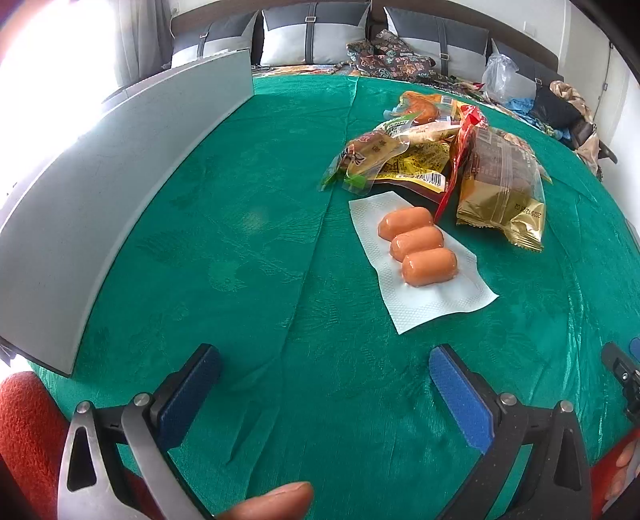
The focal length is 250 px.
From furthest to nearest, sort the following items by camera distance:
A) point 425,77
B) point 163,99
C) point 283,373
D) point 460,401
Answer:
point 425,77 → point 163,99 → point 283,373 → point 460,401

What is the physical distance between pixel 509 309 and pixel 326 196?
14.7 centimetres

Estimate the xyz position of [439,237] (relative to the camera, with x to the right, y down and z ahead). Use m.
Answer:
(0.067, -0.021, 0.130)

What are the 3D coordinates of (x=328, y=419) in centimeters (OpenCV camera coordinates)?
(0.2, 6.3, 9.3)

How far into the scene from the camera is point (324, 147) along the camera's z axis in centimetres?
21.5

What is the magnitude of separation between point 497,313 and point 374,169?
4.83 inches

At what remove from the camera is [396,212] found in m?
0.142

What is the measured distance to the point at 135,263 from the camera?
0.141 meters

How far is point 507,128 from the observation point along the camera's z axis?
12.81 inches

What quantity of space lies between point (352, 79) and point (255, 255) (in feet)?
1.647

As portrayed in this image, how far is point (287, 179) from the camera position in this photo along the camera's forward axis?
18.5 cm

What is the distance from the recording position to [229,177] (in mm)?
190

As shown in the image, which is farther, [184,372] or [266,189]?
[266,189]

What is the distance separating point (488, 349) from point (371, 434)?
7.7 centimetres

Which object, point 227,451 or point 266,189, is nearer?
point 227,451

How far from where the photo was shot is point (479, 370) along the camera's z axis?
0.101 meters

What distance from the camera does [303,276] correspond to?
0.134 m

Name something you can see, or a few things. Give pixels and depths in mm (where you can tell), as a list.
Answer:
- clear sausage pack (418,250)
- gold packet (505,188): 125 mm
